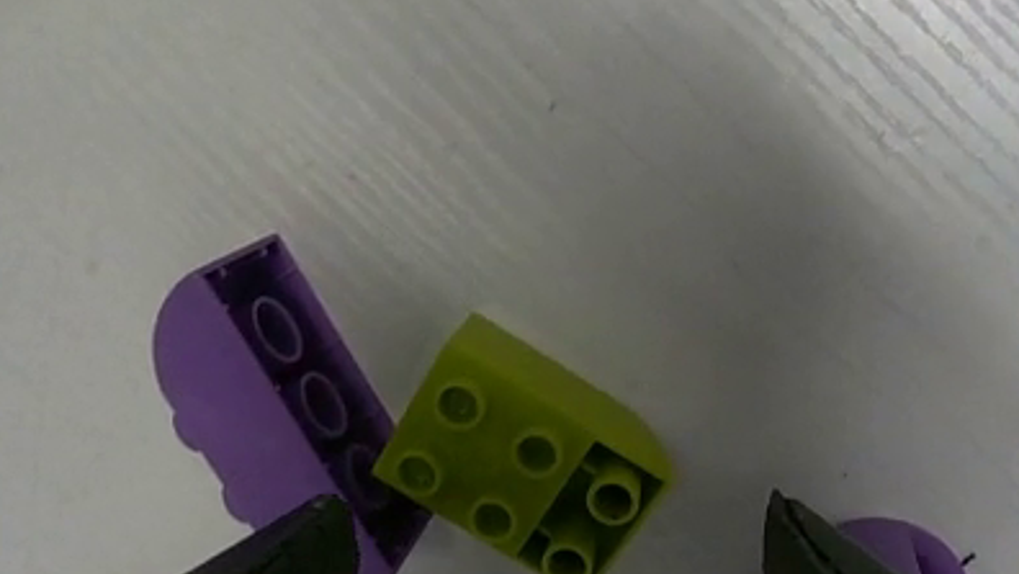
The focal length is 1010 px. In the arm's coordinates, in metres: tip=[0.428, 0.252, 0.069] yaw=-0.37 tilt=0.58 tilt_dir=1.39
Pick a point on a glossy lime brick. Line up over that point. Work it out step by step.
Glossy lime brick: at (510, 444)
Going straight down, the gripper lands at: (586, 446)
Offset right in the image ≈ -0.013 m
Offset up in the image ≈ 0.000 m
Image right, in the arm's axes = (cos(yaw), sin(yaw)) = (cos(-0.37), sin(-0.37)) = (0.932, -0.362)
Image up, in the arm's axes = (-sin(yaw), cos(yaw)) = (0.362, 0.932)
Move = offset right · image right + offset up · image up = -0.013 · (0.932, -0.362) + 0.000 · (0.362, 0.932) = (-0.012, 0.005) m
Target = tip + move = (0.428, 0.252) + (-0.012, 0.005) = (0.416, 0.257) m
Length of the move = √((-0.012)² + 0.005²) = 0.013 m
Lined up already (within 0.02 m)? 0.013 < 0.02, so yes
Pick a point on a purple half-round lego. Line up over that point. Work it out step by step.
Purple half-round lego: at (271, 397)
Going straight down, the gripper lands at: (586, 446)
Offset right in the image ≈ -0.052 m
Offset up in the image ≈ 0.011 m
Image right, in the arm's axes = (cos(yaw), sin(yaw)) = (cos(-0.37), sin(-0.37)) = (0.932, -0.362)
Image up, in the arm's axes = (-sin(yaw), cos(yaw)) = (0.362, 0.932)
Move = offset right · image right + offset up · image up = -0.052 · (0.932, -0.362) + 0.011 · (0.362, 0.932) = (-0.044, 0.029) m
Target = tip + move = (0.428, 0.252) + (-0.044, 0.029) = (0.384, 0.281) m
Length of the move = √((-0.044)² + 0.029²) = 0.053 m
Lined up already (within 0.02 m)? 0.053 ≥ 0.02, so no
